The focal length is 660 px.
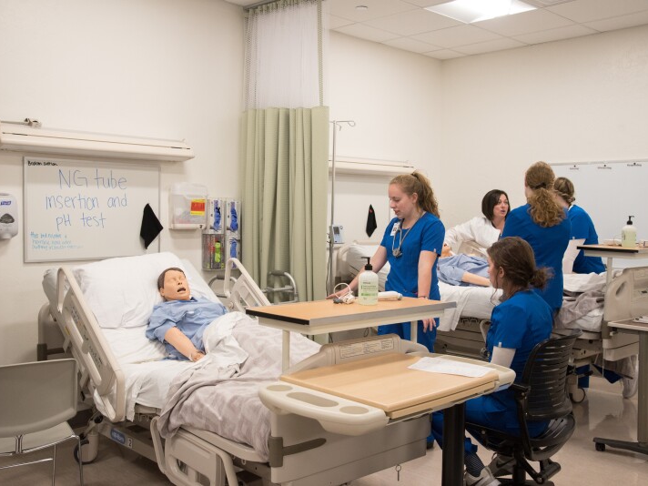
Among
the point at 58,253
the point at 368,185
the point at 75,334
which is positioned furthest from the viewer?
the point at 368,185

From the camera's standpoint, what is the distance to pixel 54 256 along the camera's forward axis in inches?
149

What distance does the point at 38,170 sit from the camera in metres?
3.70

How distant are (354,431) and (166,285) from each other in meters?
2.09

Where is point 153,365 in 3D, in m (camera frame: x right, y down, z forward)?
(-0.79, 0.57, 3.06)

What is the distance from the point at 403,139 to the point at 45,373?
165 inches

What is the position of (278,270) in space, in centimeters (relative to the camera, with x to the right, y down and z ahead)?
(-31, 19, 442)

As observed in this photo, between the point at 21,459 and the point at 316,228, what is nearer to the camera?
the point at 21,459

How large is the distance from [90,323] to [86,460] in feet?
2.76

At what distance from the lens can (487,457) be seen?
363cm

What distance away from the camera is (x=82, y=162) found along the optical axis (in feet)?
12.7

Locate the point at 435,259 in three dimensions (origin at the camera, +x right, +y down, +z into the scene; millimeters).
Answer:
(538, 81, 3201)

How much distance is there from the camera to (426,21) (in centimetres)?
500

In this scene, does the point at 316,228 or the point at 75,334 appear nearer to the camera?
the point at 75,334

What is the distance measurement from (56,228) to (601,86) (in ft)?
13.9

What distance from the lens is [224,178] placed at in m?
4.67

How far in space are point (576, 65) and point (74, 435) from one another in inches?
186

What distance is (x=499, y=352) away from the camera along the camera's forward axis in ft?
8.26

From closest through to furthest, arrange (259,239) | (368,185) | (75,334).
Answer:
(75,334) < (259,239) < (368,185)

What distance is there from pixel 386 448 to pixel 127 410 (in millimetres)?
1164

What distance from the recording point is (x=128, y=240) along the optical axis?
4.12 m

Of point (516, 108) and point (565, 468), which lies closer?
point (565, 468)

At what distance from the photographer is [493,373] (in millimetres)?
2264
